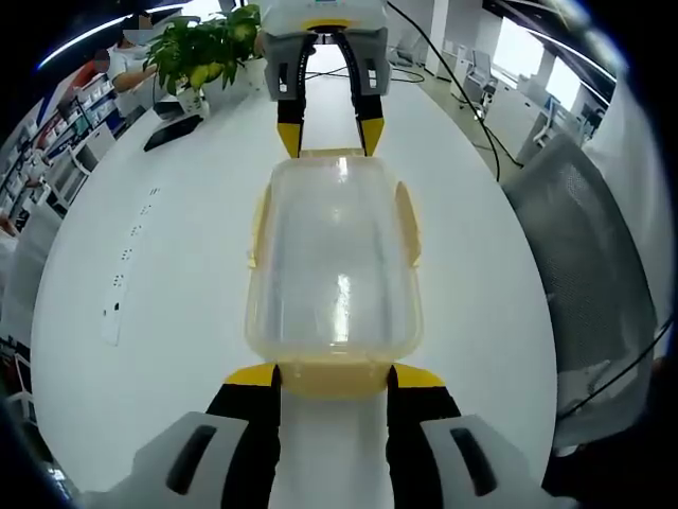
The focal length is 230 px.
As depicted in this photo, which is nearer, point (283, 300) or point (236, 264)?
point (283, 300)

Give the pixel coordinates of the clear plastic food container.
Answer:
[336, 265]

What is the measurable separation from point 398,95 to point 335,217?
48.9 cm

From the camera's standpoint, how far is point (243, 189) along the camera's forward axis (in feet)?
0.883

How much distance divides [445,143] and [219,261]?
0.412 meters

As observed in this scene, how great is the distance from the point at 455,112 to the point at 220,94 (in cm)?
291.3

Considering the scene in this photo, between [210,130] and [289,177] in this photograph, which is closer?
[289,177]

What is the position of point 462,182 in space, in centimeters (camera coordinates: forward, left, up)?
(28.5, -19.4, 12.1)

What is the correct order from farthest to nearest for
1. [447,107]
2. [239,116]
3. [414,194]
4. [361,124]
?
[447,107], [239,116], [414,194], [361,124]

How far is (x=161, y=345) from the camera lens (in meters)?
0.173

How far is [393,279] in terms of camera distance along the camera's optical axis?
0.185m

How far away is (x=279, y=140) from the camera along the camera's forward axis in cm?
32.3

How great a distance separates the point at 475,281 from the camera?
21.1cm

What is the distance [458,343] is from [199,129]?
0.597 m

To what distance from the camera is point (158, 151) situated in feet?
1.151

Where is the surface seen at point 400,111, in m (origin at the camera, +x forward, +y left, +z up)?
(0.391, -0.144, 0.328)

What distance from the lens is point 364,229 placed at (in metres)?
0.200

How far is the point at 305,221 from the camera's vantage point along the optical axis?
0.668 ft
